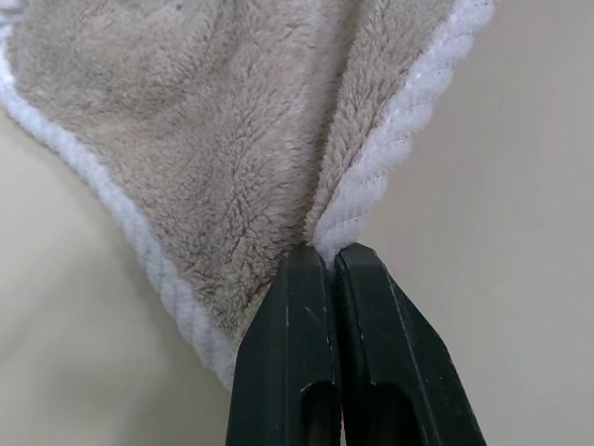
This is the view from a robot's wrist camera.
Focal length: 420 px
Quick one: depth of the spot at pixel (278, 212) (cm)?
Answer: approximately 9.4 cm
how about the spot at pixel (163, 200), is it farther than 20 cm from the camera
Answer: no
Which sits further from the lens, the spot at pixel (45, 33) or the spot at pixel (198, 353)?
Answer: the spot at pixel (45, 33)
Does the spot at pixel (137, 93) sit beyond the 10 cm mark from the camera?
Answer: yes
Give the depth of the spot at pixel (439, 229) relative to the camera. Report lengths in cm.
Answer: approximately 9.7 cm
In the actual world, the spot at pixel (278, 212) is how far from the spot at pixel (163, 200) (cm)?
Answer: approximately 3.9 cm
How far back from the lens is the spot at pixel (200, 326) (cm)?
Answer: approximately 10.1 cm
